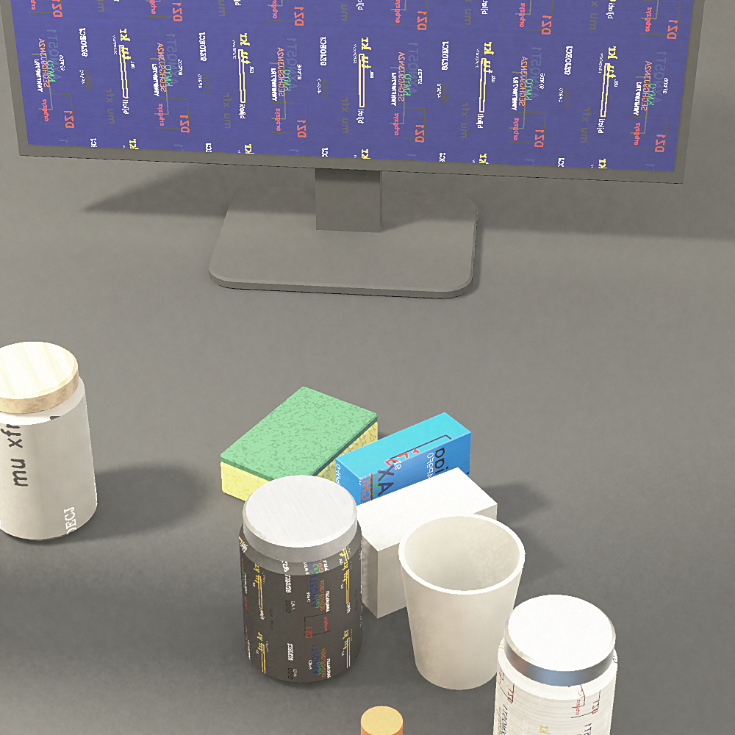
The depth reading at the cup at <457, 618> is 0.94 meters.
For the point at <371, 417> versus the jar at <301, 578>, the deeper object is the point at <371, 417>.
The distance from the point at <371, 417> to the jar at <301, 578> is 0.24 meters.
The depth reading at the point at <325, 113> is 1.36 meters.
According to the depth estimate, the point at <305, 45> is 1.33 meters from the camera.
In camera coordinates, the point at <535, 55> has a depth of 1.32 meters.
